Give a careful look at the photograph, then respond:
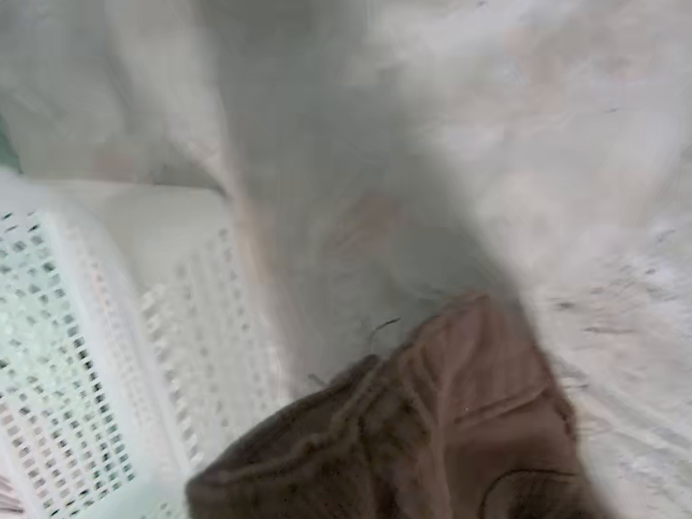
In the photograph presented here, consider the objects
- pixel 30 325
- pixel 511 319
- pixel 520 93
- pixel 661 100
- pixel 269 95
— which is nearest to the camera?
pixel 661 100

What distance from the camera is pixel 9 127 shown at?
17.19 inches

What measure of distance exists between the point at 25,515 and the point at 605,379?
47.0 cm

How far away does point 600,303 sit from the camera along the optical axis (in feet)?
0.795

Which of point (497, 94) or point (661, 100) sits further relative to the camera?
point (497, 94)

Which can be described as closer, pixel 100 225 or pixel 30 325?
pixel 100 225

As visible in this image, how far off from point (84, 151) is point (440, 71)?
10.06 inches

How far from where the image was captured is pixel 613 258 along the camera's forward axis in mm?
234

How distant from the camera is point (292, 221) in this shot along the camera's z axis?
317 mm

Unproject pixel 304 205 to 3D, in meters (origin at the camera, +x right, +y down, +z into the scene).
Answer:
(-0.021, -0.023, 0.309)

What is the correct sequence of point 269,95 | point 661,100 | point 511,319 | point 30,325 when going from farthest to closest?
1. point 30,325
2. point 269,95
3. point 511,319
4. point 661,100

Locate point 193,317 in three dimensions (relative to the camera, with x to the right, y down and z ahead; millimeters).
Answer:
(-76, 28, 291)

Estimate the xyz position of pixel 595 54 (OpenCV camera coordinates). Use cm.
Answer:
(8.0, -6.0, 21.5)

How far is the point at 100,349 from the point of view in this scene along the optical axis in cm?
47.5

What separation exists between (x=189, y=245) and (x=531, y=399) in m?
0.168

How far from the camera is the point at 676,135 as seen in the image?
210 mm

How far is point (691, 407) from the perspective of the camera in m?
0.237

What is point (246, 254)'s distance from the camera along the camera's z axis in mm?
345

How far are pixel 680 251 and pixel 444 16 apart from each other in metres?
0.115

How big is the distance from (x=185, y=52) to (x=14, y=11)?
147mm

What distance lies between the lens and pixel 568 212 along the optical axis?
0.780 feet

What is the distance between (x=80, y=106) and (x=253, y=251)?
5.72 inches

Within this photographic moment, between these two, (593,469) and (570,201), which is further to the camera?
(593,469)
